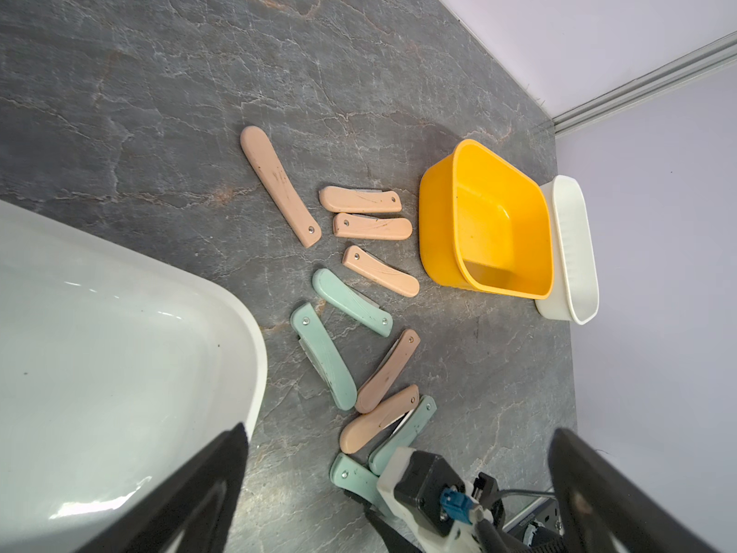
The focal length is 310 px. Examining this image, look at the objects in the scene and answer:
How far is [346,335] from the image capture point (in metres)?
0.297

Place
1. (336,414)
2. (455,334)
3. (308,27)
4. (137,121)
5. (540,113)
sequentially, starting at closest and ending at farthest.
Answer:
1. (137,121)
2. (336,414)
3. (308,27)
4. (455,334)
5. (540,113)

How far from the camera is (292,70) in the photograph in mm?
291

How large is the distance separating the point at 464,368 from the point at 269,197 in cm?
30.5

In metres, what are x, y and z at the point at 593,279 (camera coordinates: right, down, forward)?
(0.434, 0.004, 0.570)

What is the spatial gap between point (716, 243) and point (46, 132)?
901 mm

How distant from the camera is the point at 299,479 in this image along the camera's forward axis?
10.16 inches

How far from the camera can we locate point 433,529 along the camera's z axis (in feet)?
0.717

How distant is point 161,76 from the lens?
0.227 meters

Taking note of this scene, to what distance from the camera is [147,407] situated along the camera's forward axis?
0.670 feet

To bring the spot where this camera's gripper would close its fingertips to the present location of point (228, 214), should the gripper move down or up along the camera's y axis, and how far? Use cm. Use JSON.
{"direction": "up", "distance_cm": 9.4}

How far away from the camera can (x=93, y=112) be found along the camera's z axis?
0.666ft

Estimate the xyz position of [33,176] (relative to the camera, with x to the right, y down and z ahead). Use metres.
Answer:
(-0.186, -0.052, 0.185)

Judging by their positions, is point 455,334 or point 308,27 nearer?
point 308,27

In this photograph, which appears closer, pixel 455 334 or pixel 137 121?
pixel 137 121

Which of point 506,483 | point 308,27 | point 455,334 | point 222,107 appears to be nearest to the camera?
point 222,107

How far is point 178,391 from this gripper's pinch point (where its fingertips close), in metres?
0.177

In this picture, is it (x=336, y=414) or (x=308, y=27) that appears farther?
(x=308, y=27)

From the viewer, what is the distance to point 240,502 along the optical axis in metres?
0.230

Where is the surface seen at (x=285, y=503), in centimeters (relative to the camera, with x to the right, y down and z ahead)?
(-6.3, 16.6, 24.9)

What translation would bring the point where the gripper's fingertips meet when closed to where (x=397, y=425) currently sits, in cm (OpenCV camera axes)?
(2.5, 9.5, 22.6)

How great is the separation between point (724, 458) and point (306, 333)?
76.4cm

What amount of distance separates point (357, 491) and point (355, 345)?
11.9 centimetres

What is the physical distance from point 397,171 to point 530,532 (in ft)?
1.623

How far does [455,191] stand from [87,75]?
292 mm

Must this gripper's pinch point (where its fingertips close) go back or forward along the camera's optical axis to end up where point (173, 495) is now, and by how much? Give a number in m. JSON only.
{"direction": "back", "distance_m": 0.025}

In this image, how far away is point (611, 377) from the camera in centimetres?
64.1
